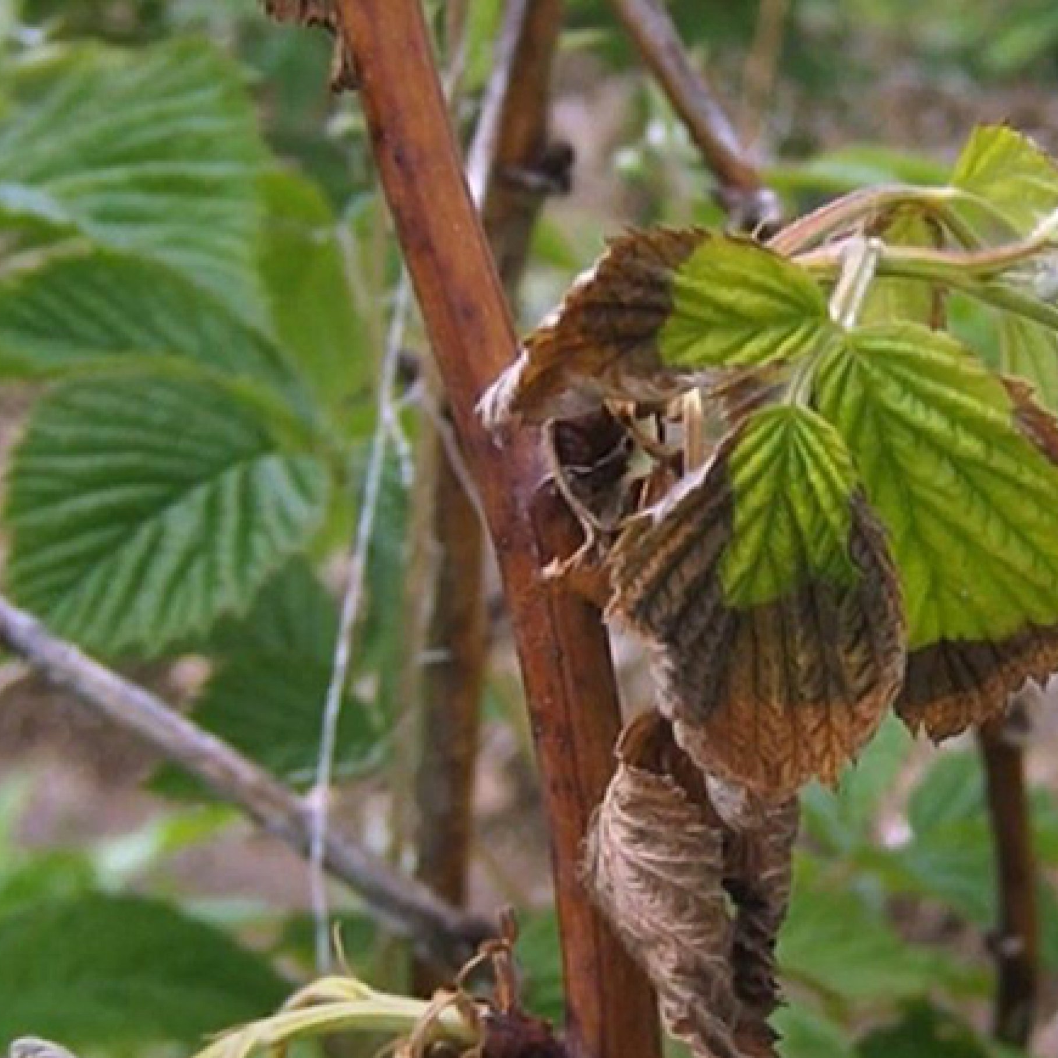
<question>How far does the brown woody stem at column 1013, row 877 lie from the point of view of this shot?</question>
<answer>~23 inches</answer>
<question>Estimate depth: the dried curled leaf at column 680, row 911.</question>
<answer>~12 inches</answer>
